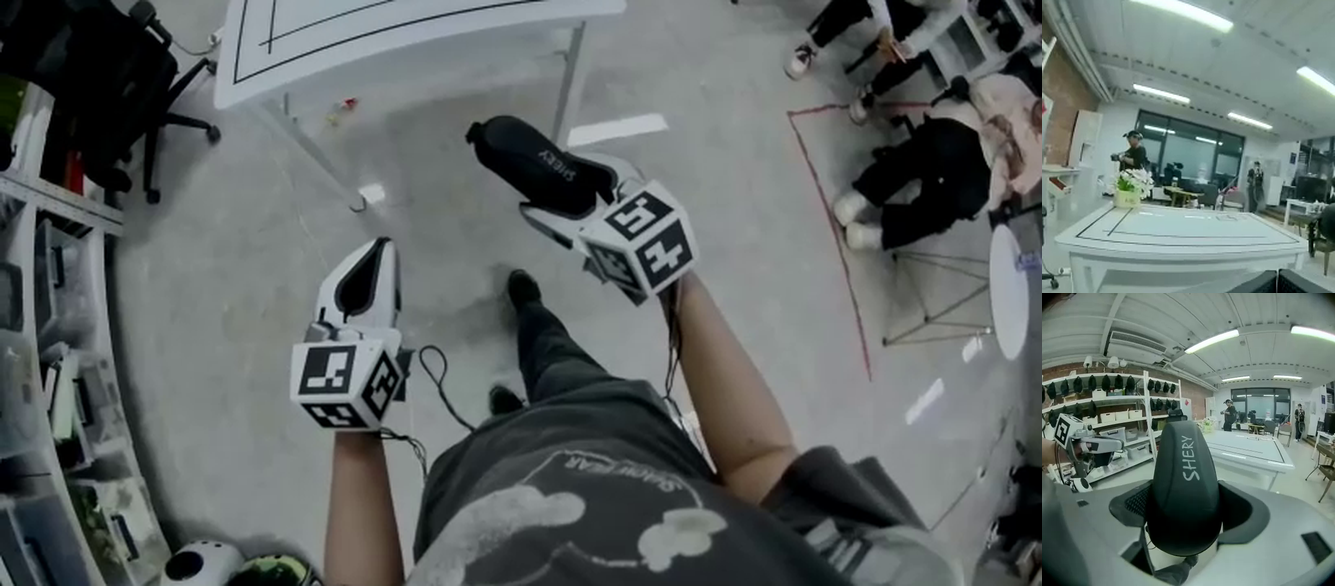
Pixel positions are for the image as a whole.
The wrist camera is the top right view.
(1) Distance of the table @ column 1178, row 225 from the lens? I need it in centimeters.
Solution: ~70.2cm
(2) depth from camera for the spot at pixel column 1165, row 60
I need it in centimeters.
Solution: ~360.6cm
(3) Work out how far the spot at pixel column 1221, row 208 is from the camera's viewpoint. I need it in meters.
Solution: ~3.820m
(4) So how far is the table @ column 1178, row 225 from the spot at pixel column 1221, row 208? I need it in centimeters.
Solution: ~336.0cm
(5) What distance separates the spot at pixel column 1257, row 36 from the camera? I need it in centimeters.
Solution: ~215.7cm
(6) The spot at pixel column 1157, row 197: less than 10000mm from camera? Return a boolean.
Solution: True
